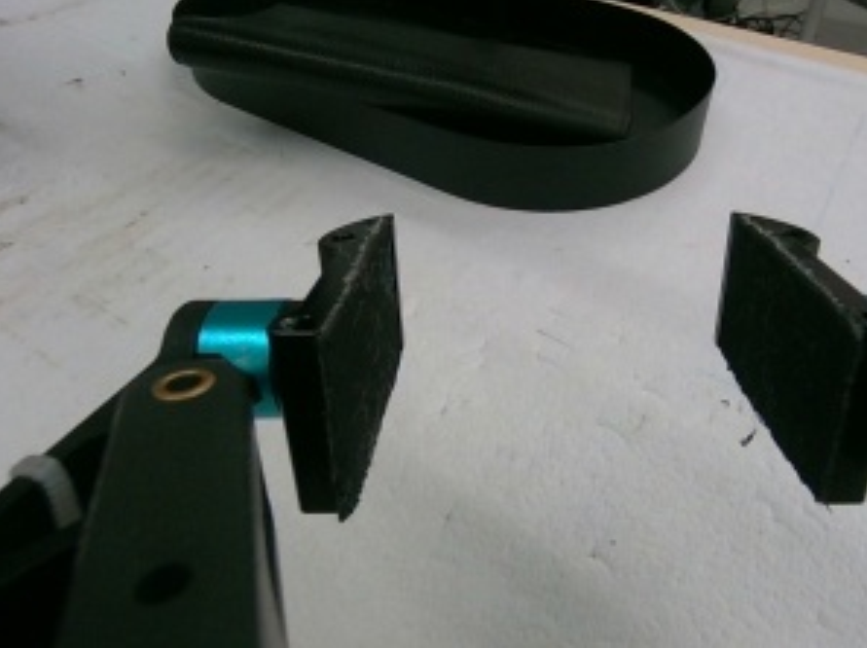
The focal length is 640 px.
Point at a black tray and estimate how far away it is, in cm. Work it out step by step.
Position in the image: (521, 164)
Endpoints: (172, 18), (699, 137)
Size in pixels = sqrt((699 - 172)^2 + (137 - 18)^2) = 540 px
True size ≈ 22.1 cm
Distance = focal length * true size / size in pixels = 640 * 22.1 / 540 = 26.2 cm
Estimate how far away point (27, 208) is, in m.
0.26
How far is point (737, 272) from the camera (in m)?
0.11
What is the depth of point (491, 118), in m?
0.25
